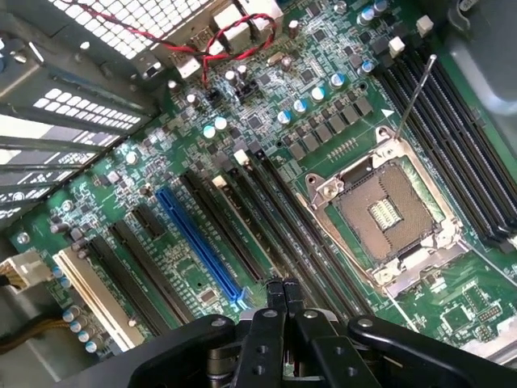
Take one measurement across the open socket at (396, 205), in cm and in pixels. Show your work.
Physical size ≈ 7.7 cm
Edges: (337, 245), (434, 181)
Size in the image = √((434 − 337)² + (245 − 181)²) = 116 px
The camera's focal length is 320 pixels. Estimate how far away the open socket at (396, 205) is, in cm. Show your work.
Distance from the camera = focal length × physical size ÷ size in the image = 320 × 7.7 ÷ 116 = 21.2 cm
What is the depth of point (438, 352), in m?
0.086
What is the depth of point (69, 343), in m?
0.225
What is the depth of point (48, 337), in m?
0.216
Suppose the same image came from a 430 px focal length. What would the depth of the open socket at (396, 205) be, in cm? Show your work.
Distance from the camera = focal length × physical size ÷ size in the image = 430 × 7.7 ÷ 116 = 28.5 cm
